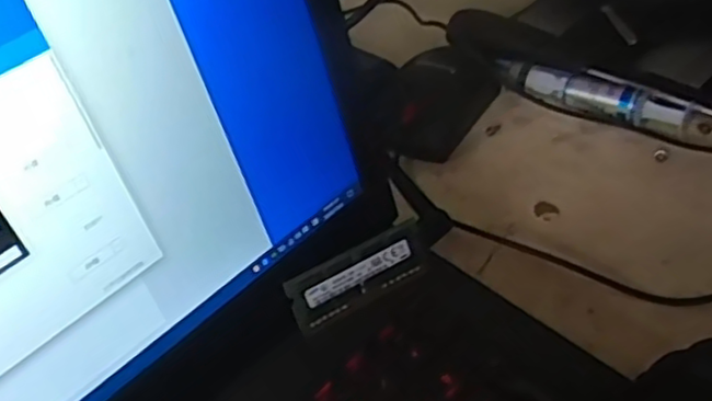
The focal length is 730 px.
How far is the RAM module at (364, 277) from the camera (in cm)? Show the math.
Edge pixels: (291, 310), (424, 243)
Actual span ≈ 6.6 cm
Apparent span = √((424 - 291)² + (310 - 243)²) = 149 px
Distance from the camera = focal length · actual span / apparent span = 730 · 6.6 / 149 = 32.3 cm
